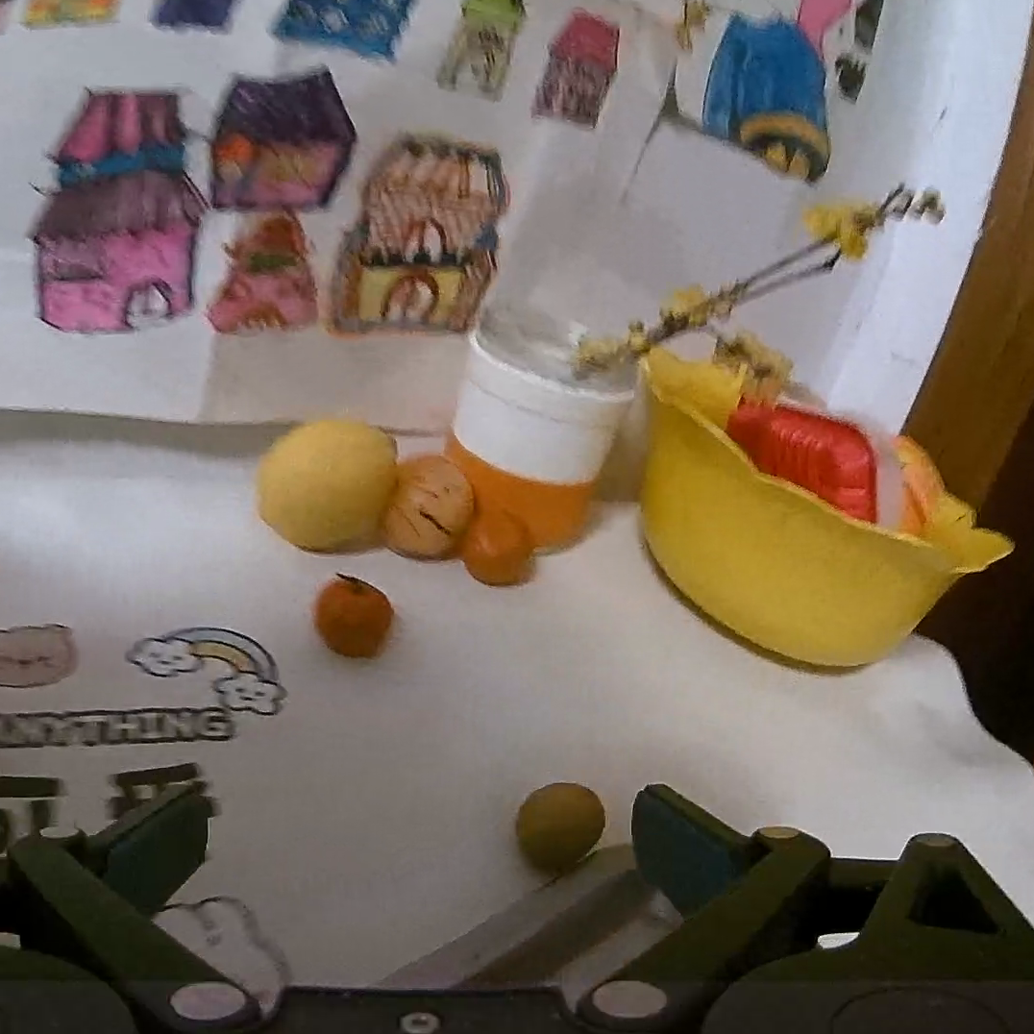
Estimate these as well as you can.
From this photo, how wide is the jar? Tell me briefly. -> roughly 74 mm
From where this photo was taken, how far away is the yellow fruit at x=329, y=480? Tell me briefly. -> Looks like 288 mm.
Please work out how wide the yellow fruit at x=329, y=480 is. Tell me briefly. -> About 59 mm.
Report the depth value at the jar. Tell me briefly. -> Roughly 305 mm.
